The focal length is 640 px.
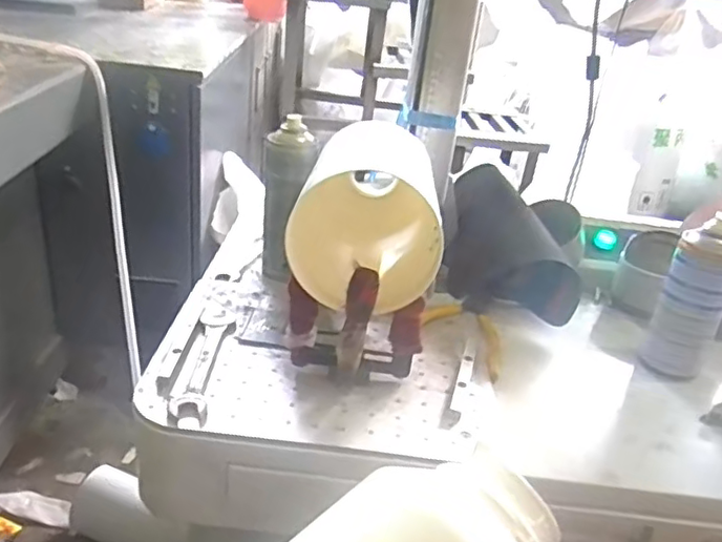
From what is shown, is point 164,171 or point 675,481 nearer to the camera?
point 675,481

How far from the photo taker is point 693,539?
578mm

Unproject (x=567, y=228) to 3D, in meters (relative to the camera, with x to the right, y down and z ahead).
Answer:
(0.269, -0.055, 0.840)

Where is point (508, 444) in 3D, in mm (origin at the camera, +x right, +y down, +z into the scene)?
(137, 161, 593)

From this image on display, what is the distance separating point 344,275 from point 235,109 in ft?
4.251

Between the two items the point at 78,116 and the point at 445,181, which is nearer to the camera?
the point at 445,181

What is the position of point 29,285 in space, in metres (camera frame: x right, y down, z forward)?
(-0.725, 0.031, 1.387)

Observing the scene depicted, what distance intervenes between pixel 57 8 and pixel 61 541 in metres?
1.347

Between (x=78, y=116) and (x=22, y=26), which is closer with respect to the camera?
(x=78, y=116)

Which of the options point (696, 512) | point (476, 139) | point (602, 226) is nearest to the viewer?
point (696, 512)

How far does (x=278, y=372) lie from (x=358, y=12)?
2286 mm

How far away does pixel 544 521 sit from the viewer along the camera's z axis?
1.224 feet

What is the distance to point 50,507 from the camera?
1.372m

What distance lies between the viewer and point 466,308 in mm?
792

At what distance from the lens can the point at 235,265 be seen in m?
0.846

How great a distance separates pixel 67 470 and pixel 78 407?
11.03 inches

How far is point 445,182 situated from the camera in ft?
2.747

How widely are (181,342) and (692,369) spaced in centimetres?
55.4

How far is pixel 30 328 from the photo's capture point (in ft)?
4.679

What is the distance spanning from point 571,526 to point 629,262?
393 millimetres

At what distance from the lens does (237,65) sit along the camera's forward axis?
5.705 feet

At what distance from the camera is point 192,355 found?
2.112 ft

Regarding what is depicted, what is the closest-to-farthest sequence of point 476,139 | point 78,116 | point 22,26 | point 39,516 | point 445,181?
point 445,181 → point 78,116 → point 39,516 → point 22,26 → point 476,139
